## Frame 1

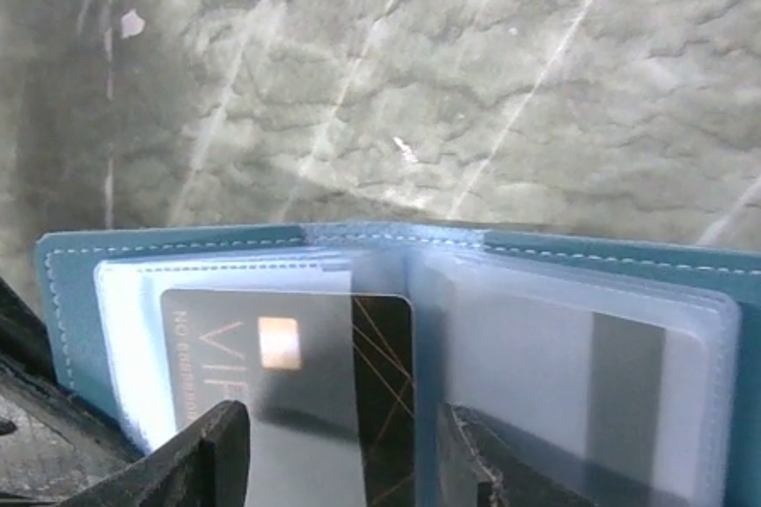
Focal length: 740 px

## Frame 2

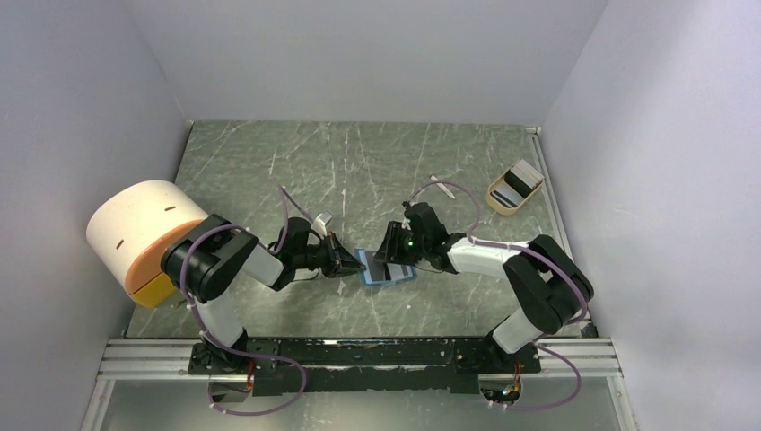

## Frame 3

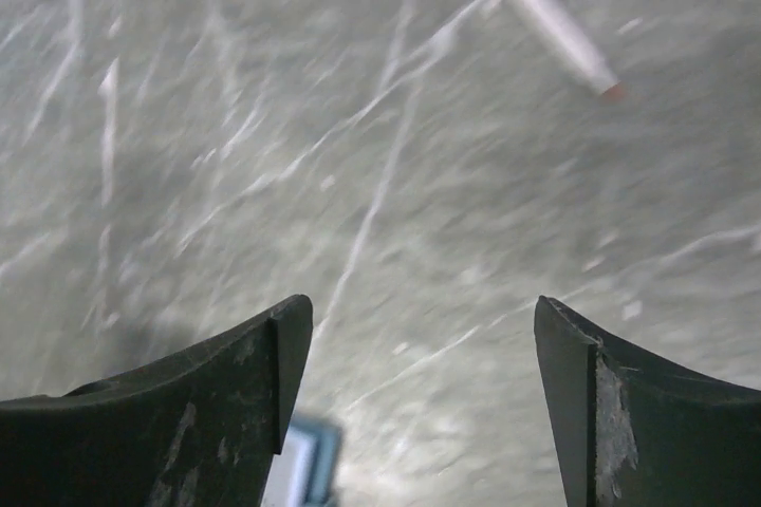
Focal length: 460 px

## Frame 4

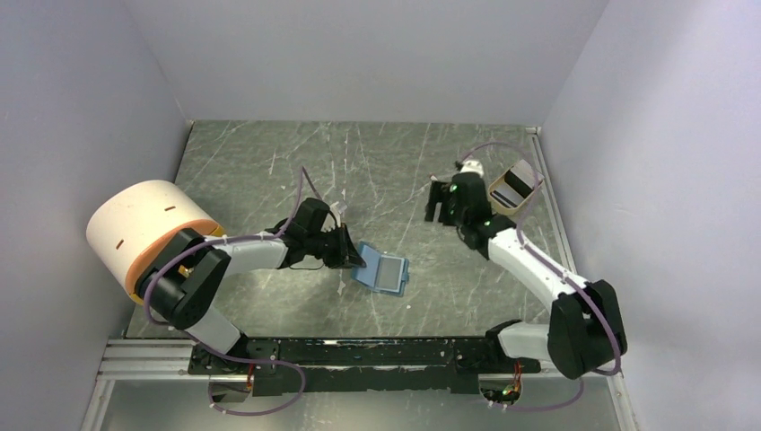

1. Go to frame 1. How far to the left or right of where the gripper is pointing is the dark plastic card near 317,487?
6 millimetres left.
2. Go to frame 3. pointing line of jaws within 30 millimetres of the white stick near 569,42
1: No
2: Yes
1
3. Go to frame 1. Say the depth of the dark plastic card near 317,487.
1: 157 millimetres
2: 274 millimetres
1
